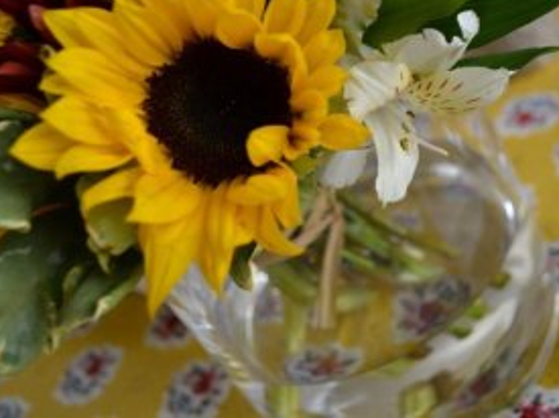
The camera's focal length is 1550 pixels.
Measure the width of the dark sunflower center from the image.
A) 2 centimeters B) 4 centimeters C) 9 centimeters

B) 4 centimeters

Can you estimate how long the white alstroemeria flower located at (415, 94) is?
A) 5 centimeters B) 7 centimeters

B) 7 centimeters

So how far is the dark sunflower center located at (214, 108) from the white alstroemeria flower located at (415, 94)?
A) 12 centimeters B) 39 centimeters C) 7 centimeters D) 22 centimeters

C) 7 centimeters

